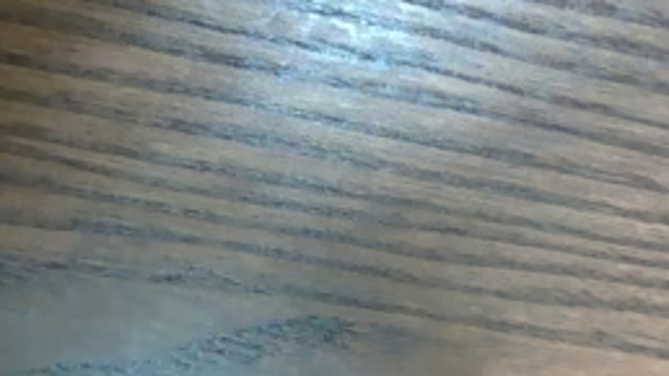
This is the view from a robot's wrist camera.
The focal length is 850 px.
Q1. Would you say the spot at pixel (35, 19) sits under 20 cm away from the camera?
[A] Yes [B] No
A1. [A]

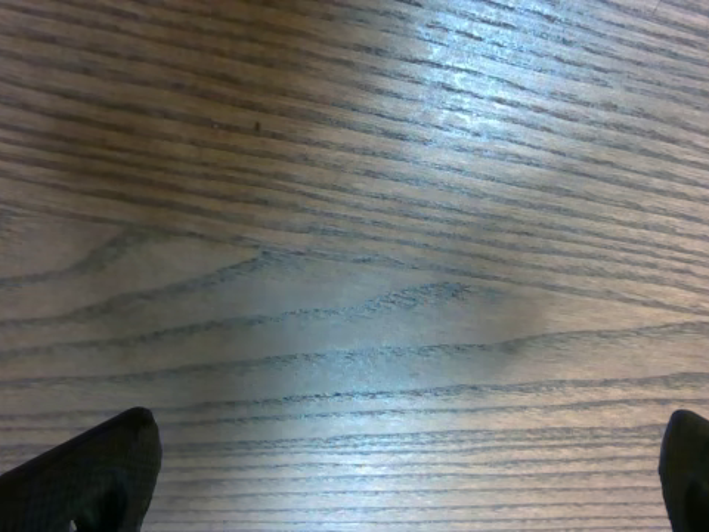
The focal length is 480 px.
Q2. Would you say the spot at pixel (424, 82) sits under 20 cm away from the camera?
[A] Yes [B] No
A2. [A]

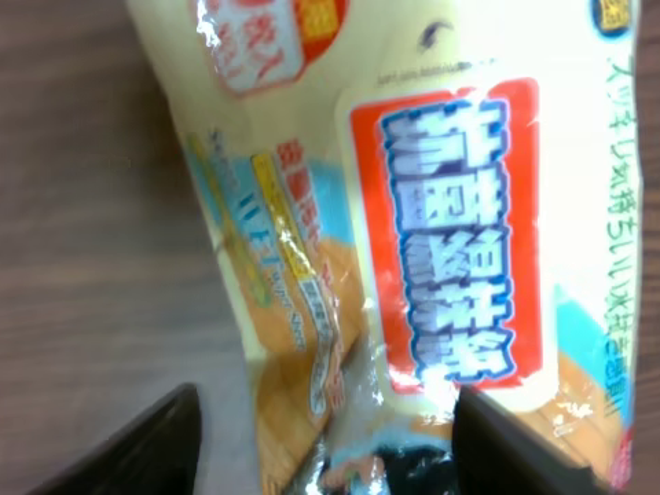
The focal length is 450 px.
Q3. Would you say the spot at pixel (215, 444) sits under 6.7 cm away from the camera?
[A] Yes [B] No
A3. [B]

